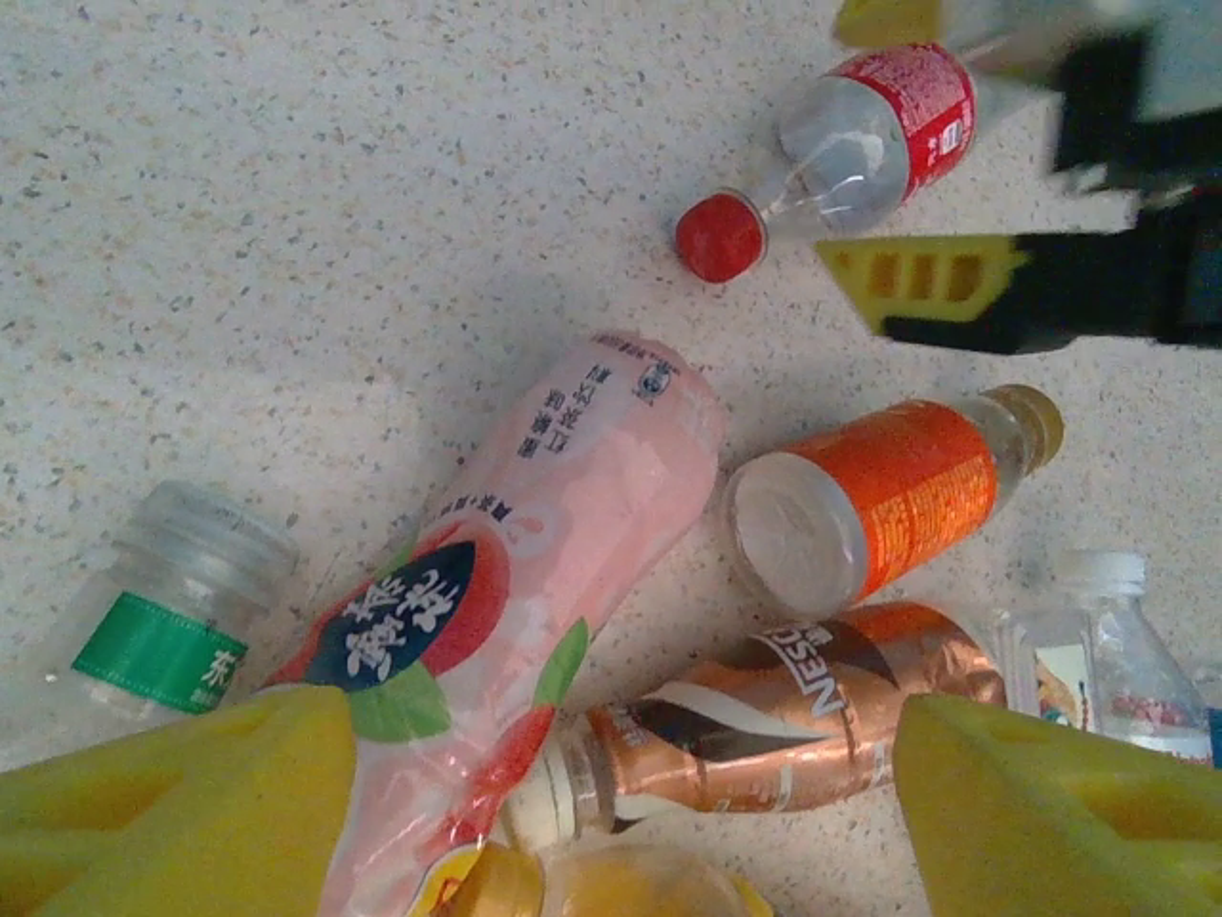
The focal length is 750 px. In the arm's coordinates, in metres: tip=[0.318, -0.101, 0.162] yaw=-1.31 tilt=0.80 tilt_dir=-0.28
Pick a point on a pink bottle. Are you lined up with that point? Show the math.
Pink bottle: pixel (455, 654)
Where the gripper would land if lowered straight down: (447, 671)
Error right in the image ≈ 0.002 m
Error up in the image ≈ 0.004 m
Image right, in the arm's axes = (cos(yaw), sin(yaw)) = (cos(-1.31), sin(-1.31)) = (0.258, -0.966)
Image up, in the arm's axes = (-sin(yaw), cos(yaw)) = (0.966, 0.258)
Move = error right × image right + error up × image up = 0.002 × (0.258, -0.966) + 0.004 × (0.966, 0.258) = (0.004, -0.001) m
New position = tip + move = (0.318, -0.101) + (0.004, -0.001) = (0.322, -0.102) m
Distance to move = √(0.004² + (-0.001)²) = 0.004 m
Lined up (within 0.02 m)? 0.004 < 0.02, so yes
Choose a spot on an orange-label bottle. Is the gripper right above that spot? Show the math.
Orange-label bottle: pixel (913, 469)
Where the gripper would land if lowered straight down: (447, 671)
Error right in the image ≈ 0.153 m
Error up in the image ≈ 0.058 m
Image right, in the arm's axes = (cos(yaw), sin(yaw)) = (cos(-1.31), sin(-1.31)) = (0.258, -0.966)
Image up, in the arm's axes = (-sin(yaw), cos(yaw)) = (0.966, 0.258)
Move = error right × image right + error up × image up = 0.153 × (0.258, -0.966) + 0.058 × (0.966, 0.258) = (0.096, -0.133) m
New position = tip + move = (0.318, -0.101) + (0.096, -0.133) = (0.414, -0.234) m
Distance to move = √(0.096² + (-0.133)²) = 0.164 m
Lined up (within 0.02 m)? 0.164 ≥ 0.02, so no
